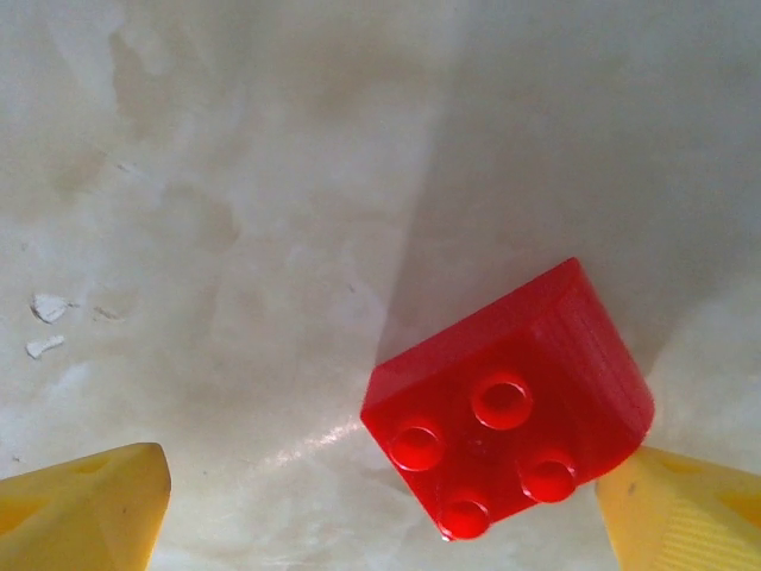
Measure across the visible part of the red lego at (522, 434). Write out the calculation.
Physical size ~ 3.5 cm
Edges: (460, 323), (559, 500)
Size in pixels = sqrt((559 - 460)**2 + (500 - 323)**2) = 203 px
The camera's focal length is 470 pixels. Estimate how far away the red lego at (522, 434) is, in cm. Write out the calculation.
Depth = focal length * physical size / size in pixels = 470 * 3.5 / 203 = 8.1 cm
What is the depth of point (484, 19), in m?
0.08
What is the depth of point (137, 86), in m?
0.09
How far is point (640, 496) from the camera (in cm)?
8.0
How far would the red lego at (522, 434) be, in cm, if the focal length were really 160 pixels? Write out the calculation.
Depth = focal length * physical size / size in pixels = 160 * 3.5 / 203 = 2.8 cm
